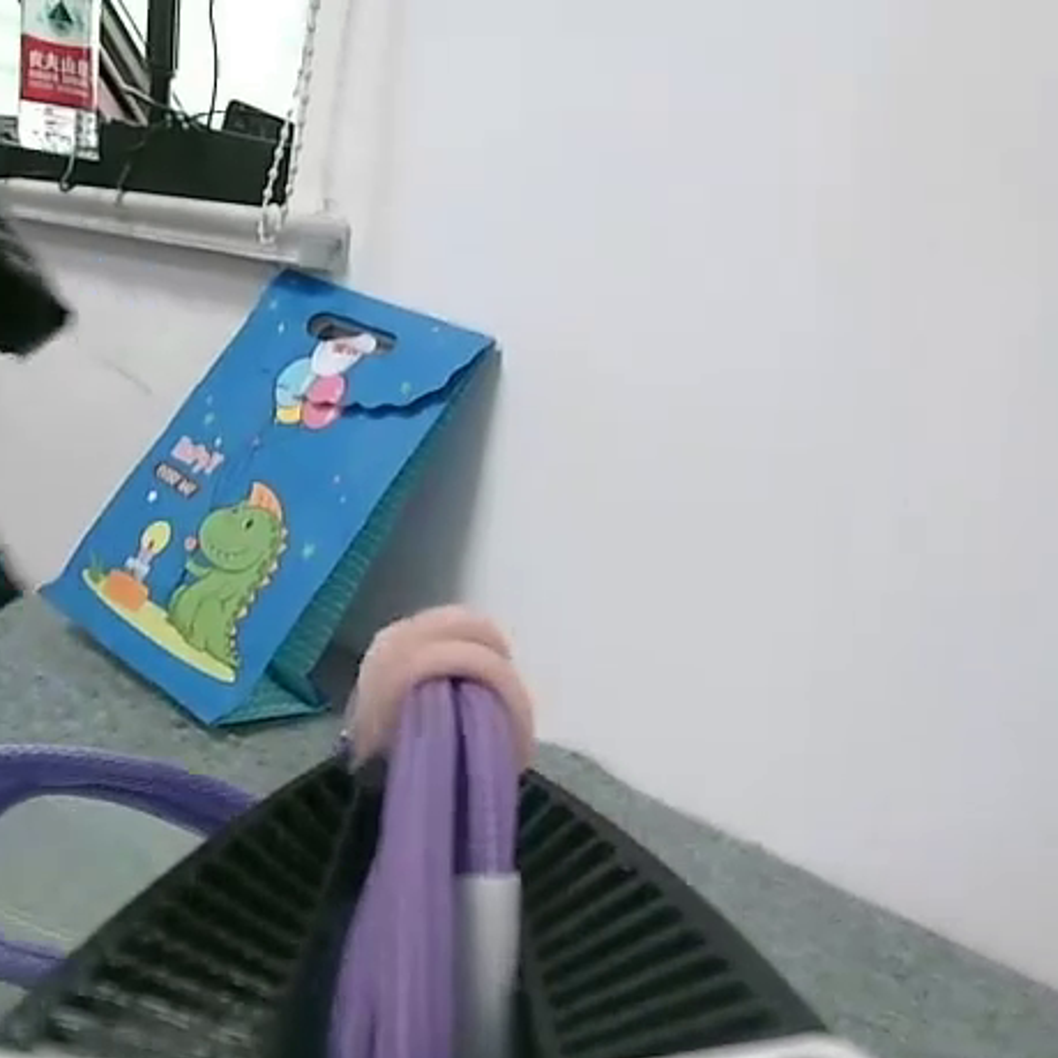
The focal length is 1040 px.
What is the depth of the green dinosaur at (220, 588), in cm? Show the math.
True span ≈ 10.4 cm
Edge pixels: (197, 649), (262, 484)
Apparent span = √((262 - 197)² + (649 - 484)²) = 177 px
Distance from the camera = focal length × true span / apparent span = 1040 × 10.4 / 177 = 61.1 cm
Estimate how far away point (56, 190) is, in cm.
81.0
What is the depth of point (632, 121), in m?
0.54
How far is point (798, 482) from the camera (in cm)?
50.7
